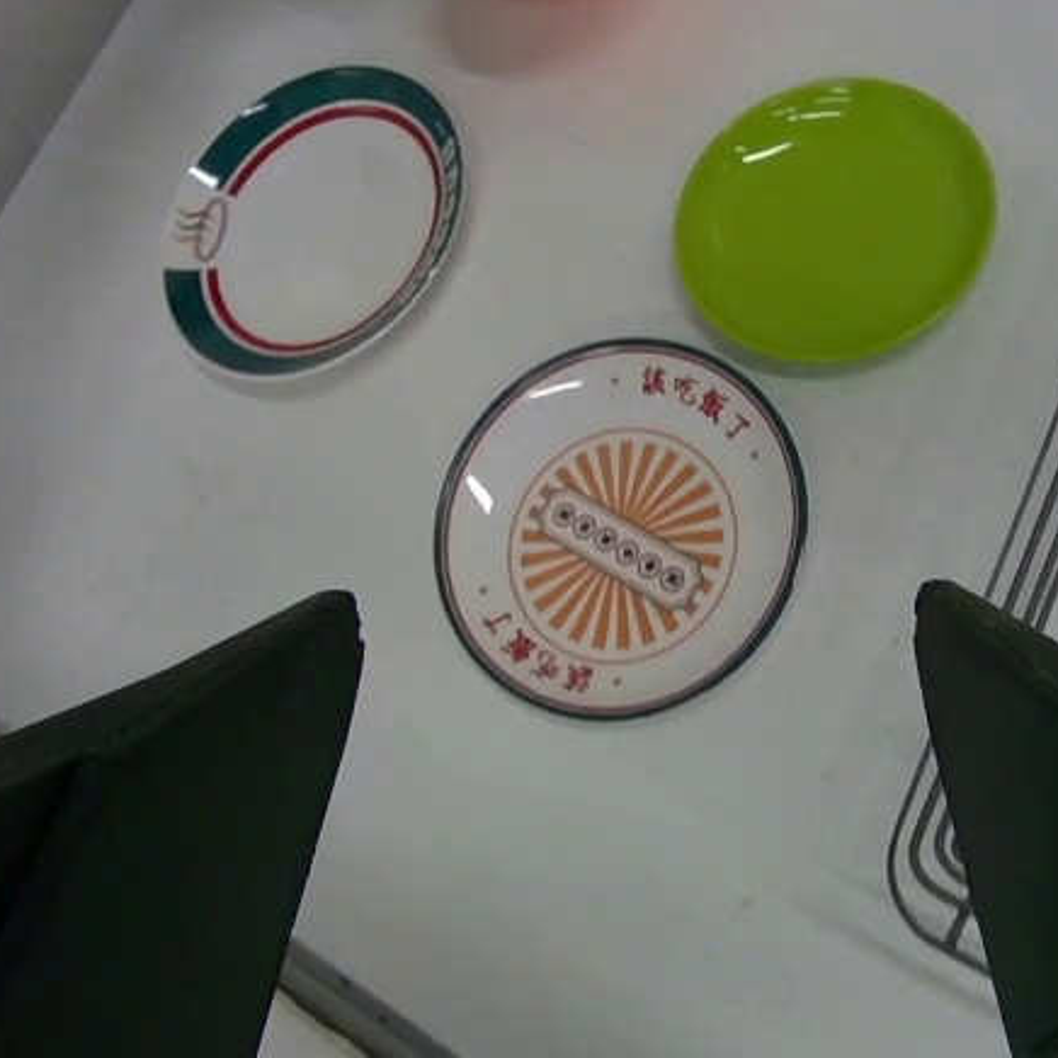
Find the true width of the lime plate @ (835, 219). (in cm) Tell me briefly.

15 cm, roughly.

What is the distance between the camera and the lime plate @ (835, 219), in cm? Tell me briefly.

46 cm, roughly.

